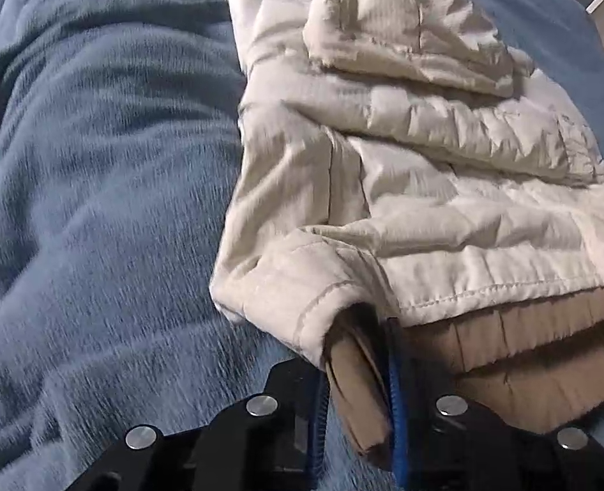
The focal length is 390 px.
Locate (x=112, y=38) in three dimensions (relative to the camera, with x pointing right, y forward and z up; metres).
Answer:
(-0.166, 0.272, 0.169)

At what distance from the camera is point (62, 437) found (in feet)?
0.430

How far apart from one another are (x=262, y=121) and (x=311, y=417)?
0.186 metres

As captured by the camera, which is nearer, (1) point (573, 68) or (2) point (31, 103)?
(2) point (31, 103)

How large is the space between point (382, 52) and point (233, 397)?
32.3cm

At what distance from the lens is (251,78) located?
1.022ft

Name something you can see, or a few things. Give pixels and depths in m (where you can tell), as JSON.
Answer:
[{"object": "blue fleece blanket", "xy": [71, 167], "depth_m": 0.218}, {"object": "cream quilted jacket", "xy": [454, 199]}, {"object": "tan ribbed hem", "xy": [550, 346]}]

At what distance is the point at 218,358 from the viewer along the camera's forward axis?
0.159 m

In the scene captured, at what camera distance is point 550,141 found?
38.7cm

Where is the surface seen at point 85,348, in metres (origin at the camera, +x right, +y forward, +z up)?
(-0.097, 0.152, -0.046)

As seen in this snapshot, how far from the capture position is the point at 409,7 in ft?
1.113

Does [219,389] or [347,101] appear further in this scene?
[347,101]

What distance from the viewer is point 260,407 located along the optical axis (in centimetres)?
7.7

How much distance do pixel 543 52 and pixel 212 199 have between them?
29.89 inches

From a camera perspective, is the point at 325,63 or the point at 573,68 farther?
the point at 573,68

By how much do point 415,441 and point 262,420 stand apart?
30 mm

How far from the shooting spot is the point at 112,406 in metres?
0.140

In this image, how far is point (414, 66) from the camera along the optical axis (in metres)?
0.348
